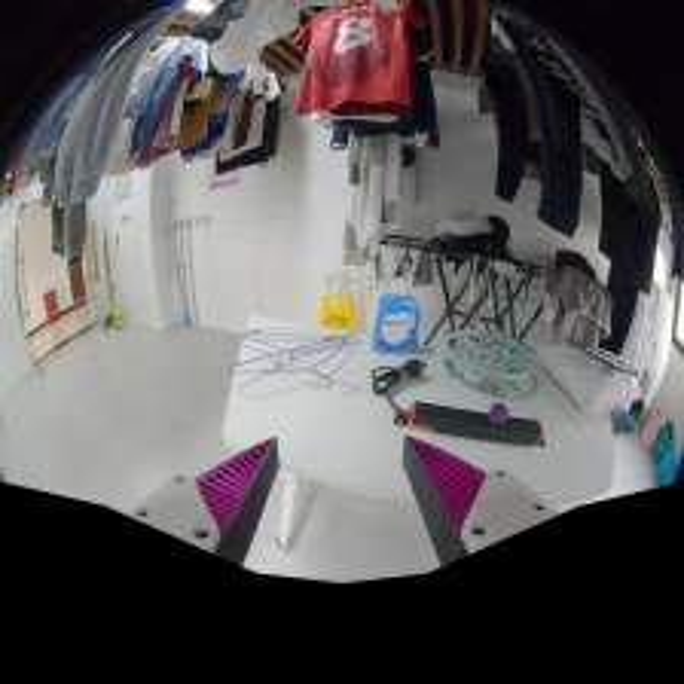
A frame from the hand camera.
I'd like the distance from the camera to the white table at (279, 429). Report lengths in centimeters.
50.6 centimeters.

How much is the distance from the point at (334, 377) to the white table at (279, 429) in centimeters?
23.7 centimeters.

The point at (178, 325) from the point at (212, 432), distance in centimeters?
187.4 centimeters.

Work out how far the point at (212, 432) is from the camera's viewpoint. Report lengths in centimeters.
143.5 centimeters.

